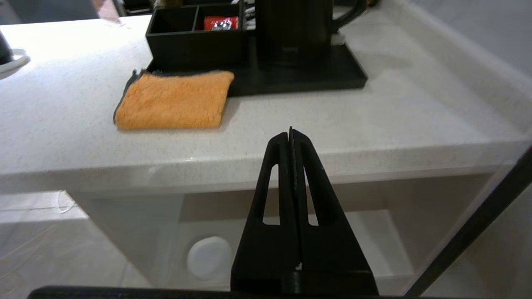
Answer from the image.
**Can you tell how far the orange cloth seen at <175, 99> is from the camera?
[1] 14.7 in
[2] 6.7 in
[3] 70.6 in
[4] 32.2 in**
[1]

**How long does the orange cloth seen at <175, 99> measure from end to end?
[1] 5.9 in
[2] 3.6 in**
[1]

